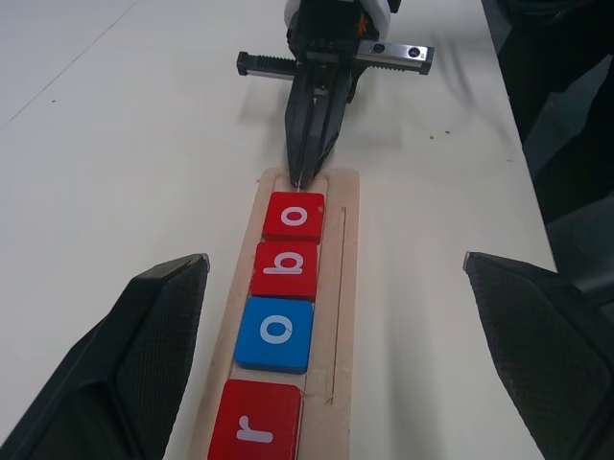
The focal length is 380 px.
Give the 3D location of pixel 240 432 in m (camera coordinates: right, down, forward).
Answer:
(-0.026, 0.078, 0.146)

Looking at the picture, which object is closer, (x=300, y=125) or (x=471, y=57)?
(x=300, y=125)

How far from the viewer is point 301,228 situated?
0.206 metres

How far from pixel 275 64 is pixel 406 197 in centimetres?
12.4

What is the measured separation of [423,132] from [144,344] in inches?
9.91

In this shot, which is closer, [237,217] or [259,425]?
[259,425]

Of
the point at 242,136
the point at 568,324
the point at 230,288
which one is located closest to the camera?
the point at 568,324

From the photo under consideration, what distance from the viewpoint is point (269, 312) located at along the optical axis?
0.577ft

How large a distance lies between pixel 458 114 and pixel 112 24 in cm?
39.7

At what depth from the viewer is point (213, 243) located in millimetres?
222

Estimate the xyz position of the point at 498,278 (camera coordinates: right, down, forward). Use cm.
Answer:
(4.5, 1.1, 8.8)

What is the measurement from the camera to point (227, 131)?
0.937 ft

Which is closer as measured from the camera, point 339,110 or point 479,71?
point 339,110

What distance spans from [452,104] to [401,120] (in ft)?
0.149

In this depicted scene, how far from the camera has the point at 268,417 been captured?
150 millimetres

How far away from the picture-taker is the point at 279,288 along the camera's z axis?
0.600 ft

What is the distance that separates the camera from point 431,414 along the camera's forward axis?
15.9cm

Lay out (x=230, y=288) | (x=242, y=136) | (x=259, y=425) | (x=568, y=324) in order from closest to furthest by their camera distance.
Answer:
(x=568, y=324), (x=259, y=425), (x=230, y=288), (x=242, y=136)

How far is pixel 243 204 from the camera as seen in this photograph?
0.783ft

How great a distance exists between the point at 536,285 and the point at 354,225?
0.478 feet

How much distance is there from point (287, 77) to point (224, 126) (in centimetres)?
6.6

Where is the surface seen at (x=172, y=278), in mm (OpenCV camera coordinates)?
(-29, 10, 81)

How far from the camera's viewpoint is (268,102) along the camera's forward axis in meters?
0.305
